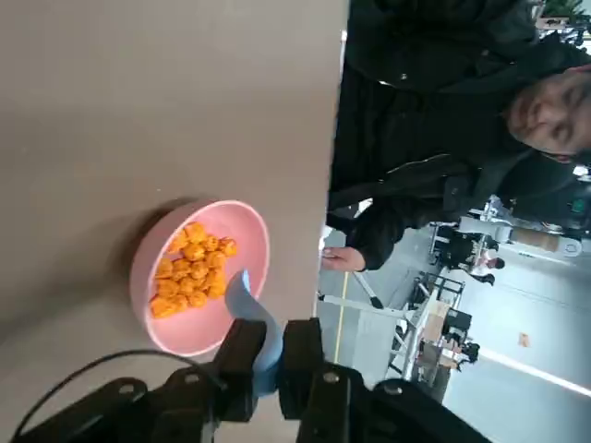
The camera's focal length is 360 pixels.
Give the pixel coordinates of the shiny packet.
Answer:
The camera can't see the shiny packet from here.
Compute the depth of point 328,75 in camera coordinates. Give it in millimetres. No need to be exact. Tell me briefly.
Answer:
476 millimetres.
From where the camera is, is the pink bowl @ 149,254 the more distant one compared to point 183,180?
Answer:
no
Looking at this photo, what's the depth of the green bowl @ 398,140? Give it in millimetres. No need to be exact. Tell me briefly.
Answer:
This image doesn't seem to have a green bowl in it.
